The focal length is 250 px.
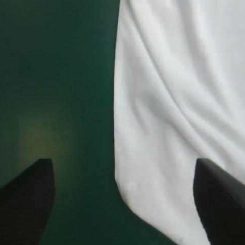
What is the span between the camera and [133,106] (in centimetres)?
26.1

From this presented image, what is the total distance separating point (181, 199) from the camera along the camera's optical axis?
0.272 m

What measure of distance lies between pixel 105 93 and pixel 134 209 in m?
0.128

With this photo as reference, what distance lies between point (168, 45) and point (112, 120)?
9.7cm

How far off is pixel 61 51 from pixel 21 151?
0.385 ft

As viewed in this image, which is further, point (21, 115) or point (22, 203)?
point (21, 115)

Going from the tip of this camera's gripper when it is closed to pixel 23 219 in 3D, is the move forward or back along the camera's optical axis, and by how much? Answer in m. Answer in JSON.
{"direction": "back", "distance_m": 0.032}

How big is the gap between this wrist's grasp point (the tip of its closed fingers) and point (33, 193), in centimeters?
4.3

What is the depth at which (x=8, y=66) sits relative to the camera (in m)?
0.273

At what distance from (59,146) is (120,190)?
0.265 feet

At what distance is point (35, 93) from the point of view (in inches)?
10.65

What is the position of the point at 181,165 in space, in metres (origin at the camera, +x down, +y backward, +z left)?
(0.045, -0.268, -0.062)

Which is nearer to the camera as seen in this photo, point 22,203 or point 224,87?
point 22,203

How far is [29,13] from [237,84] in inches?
8.98

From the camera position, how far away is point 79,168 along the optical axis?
276 mm

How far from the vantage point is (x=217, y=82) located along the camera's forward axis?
0.838 ft

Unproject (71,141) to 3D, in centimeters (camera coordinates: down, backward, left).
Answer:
(2.0, -27.4, 5.5)

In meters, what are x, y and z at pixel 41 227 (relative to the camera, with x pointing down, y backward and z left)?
(0.043, -0.107, 0.033)

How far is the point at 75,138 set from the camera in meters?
0.273

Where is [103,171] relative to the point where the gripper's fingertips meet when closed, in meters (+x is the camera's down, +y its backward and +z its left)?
(0.027, -0.154, 0.022)

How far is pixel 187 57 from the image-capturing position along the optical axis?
253 mm

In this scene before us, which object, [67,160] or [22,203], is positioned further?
[67,160]

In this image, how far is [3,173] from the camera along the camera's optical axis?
28.3 cm

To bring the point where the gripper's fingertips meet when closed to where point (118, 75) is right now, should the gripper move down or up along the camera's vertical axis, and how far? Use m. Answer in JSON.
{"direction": "up", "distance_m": 0.074}

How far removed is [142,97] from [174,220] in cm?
13.6
